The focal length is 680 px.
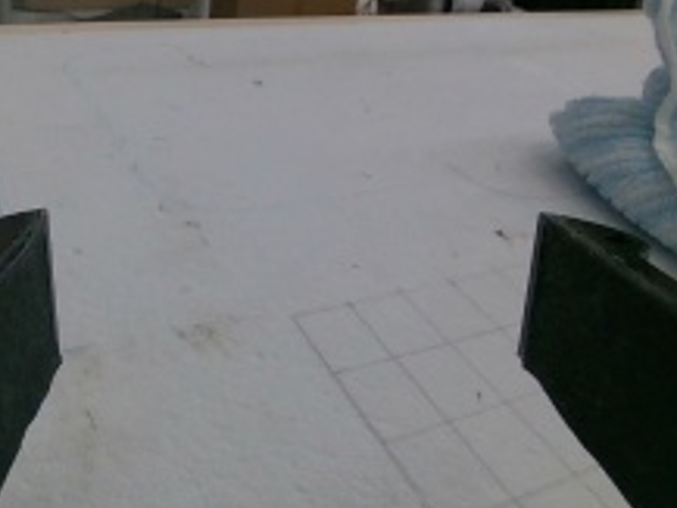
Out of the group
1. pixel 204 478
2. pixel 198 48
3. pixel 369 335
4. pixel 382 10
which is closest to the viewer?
pixel 204 478

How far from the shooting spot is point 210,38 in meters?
0.392

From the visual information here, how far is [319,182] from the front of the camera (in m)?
0.268

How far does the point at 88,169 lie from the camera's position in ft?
0.798

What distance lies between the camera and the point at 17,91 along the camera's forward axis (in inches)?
11.34

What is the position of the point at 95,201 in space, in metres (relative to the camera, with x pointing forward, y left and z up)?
(0.227, 0.085, 0.018)

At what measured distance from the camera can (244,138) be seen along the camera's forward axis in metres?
0.288

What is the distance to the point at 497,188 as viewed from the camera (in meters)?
0.291

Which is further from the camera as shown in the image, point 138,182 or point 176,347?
point 138,182

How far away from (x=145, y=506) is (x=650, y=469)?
9.8 centimetres

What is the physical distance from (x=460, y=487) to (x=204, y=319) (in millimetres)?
78

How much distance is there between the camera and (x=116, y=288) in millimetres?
192

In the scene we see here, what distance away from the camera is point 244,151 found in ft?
0.913

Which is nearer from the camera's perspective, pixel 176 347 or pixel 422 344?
pixel 176 347

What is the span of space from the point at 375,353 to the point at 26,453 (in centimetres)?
9.4

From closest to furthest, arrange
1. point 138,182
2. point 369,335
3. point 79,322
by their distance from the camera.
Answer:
point 79,322
point 369,335
point 138,182

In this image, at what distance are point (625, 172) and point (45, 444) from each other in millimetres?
237

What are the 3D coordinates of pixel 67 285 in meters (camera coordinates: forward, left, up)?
(0.189, 0.079, -0.009)

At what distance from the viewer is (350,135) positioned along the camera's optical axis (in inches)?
12.21

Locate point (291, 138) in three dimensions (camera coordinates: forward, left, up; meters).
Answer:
(0.295, 0.021, 0.051)

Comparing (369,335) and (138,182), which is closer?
(369,335)

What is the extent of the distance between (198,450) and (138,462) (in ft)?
0.045

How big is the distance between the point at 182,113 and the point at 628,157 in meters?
0.185
